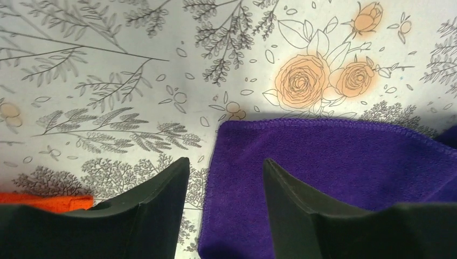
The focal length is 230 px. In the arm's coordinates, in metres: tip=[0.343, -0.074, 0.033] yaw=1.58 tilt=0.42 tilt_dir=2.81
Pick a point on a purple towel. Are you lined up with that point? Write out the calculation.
Purple towel: pixel (334, 162)
Where the gripper would land: (220, 141)
Error right in the image ≈ 0.100 m
Error up in the image ≈ -0.031 m
Image right, in the arm's axes = (cos(yaw), sin(yaw)) = (cos(1.58), sin(1.58)) = (-0.009, 1.000)
Image up, in the arm's axes = (-sin(yaw), cos(yaw)) = (-1.000, -0.009)
Move = error right × image right + error up × image up = 0.100 × (-0.009, 1.000) + (-0.031) × (-1.000, -0.009) = (0.030, 0.100) m
New position = tip + move = (0.343, -0.074) + (0.030, 0.100) = (0.373, 0.026) m
Distance to move = √(0.030² + 0.100²) = 0.104 m
Lined up (within 0.02 m)? 0.104 ≥ 0.02, so no
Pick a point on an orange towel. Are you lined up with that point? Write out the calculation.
Orange towel: pixel (49, 201)
Where the gripper would land: (220, 141)
Error right in the image ≈ -0.125 m
Error up in the image ≈ -0.034 m
Image right, in the arm's axes = (cos(yaw), sin(yaw)) = (cos(1.58), sin(1.58)) = (-0.009, 1.000)
Image up, in the arm's axes = (-sin(yaw), cos(yaw)) = (-1.000, -0.009)
Move = error right × image right + error up × image up = -0.125 × (-0.009, 1.000) + (-0.034) × (-1.000, -0.009) = (0.035, -0.125) m
New position = tip + move = (0.343, -0.074) + (0.035, -0.125) = (0.378, -0.199) m
Distance to move = √(0.035² + (-0.125)²) = 0.130 m
Lined up (within 0.02 m)? 0.130 ≥ 0.02, so no
